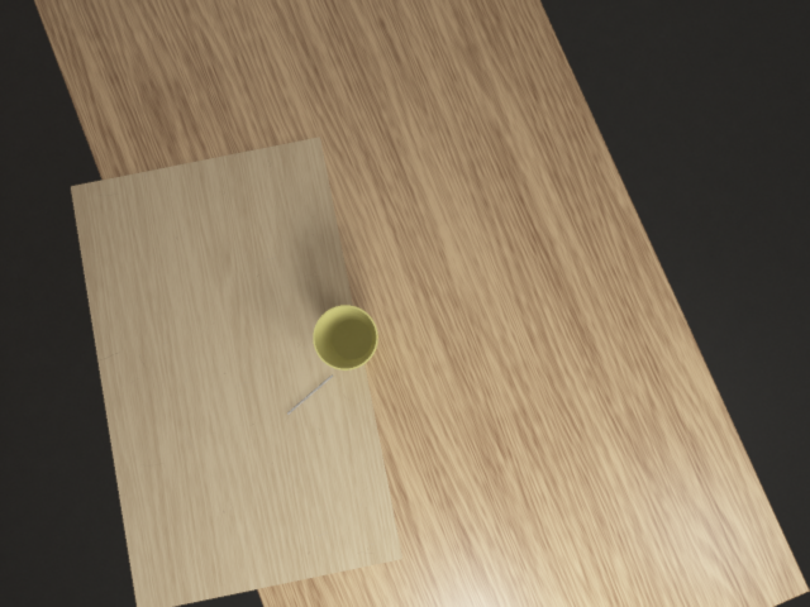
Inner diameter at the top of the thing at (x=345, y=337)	7.1 centimetres
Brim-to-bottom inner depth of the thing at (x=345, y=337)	8.2 centimetres
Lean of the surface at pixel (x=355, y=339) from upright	90°
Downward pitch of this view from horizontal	85°
